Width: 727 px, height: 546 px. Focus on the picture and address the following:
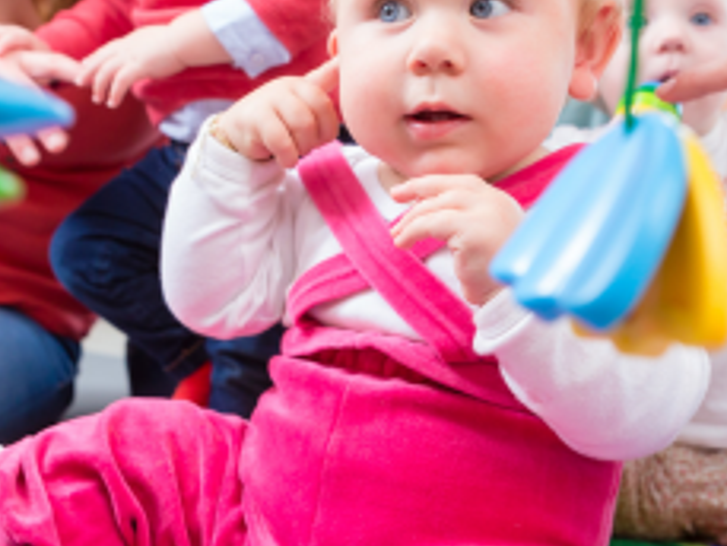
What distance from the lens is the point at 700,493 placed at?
1.18 meters

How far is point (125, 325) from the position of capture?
4.58 ft

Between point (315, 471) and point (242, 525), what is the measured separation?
100 millimetres

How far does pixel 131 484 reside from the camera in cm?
83

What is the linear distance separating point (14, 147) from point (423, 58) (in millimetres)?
649

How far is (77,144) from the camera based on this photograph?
4.70 feet

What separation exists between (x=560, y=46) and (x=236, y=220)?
0.75 feet

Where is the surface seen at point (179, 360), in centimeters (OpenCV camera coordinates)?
(-20, 10, 144)

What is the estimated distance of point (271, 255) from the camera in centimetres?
86

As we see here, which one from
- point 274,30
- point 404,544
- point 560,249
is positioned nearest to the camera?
point 560,249

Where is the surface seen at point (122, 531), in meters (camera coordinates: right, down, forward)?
(-0.15, 0.16, 0.82)

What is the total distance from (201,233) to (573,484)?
28cm

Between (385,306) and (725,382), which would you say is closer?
(385,306)

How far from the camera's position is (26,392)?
4.35ft

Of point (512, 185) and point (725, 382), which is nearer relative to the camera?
point (512, 185)

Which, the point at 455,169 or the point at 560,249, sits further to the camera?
the point at 455,169

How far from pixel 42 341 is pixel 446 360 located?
0.75 meters

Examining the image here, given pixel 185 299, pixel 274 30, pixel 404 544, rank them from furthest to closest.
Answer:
pixel 274 30
pixel 185 299
pixel 404 544

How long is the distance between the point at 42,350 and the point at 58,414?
0.26ft

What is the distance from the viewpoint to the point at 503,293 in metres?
0.65

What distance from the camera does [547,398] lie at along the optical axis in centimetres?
68

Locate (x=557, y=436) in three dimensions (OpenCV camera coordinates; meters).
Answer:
(0.11, 0.09, 0.74)

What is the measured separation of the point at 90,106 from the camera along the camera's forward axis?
4.61ft
